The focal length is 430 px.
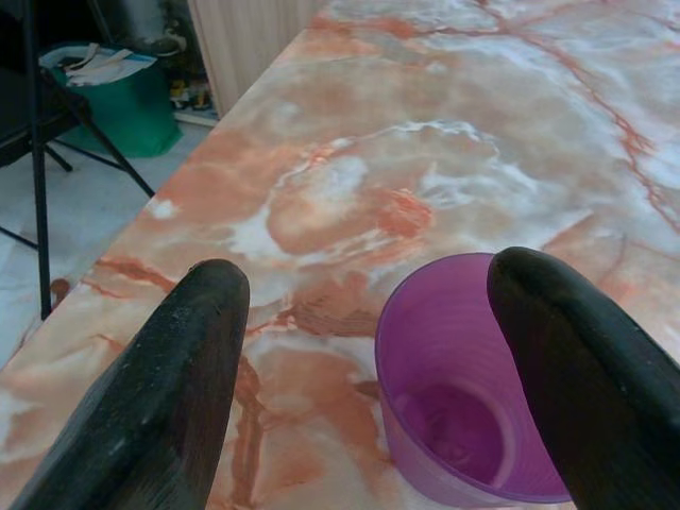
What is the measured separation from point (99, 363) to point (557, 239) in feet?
0.86

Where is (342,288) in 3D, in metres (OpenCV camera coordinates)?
(0.001, 0.017, 0.240)

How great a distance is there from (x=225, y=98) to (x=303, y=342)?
3.917 ft

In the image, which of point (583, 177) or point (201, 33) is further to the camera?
point (201, 33)

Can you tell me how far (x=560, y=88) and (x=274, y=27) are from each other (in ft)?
2.76

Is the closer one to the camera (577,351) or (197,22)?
(577,351)

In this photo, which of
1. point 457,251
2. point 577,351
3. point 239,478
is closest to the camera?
point 577,351

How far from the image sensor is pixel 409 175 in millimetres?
299

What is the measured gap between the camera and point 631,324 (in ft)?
0.22

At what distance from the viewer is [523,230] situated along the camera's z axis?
10.42 inches

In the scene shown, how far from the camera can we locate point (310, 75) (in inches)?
15.39

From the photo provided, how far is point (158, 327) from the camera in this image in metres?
0.07

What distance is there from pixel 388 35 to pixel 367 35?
2.2cm

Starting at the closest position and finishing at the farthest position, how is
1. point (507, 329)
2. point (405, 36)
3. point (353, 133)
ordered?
1. point (507, 329)
2. point (353, 133)
3. point (405, 36)

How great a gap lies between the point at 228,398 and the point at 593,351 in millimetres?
64

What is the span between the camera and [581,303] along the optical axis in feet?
0.24

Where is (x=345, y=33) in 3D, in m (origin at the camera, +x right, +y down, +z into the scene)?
(0.005, -0.236, 0.450)

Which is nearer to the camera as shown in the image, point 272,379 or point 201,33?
point 272,379

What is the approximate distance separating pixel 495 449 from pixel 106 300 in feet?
0.69

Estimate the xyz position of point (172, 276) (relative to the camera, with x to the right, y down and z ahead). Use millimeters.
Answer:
(-97, 11, 248)

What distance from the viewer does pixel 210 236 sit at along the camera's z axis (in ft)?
0.87

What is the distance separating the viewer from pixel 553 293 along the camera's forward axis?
3.10 inches

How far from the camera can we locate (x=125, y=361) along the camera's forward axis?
6.3 cm
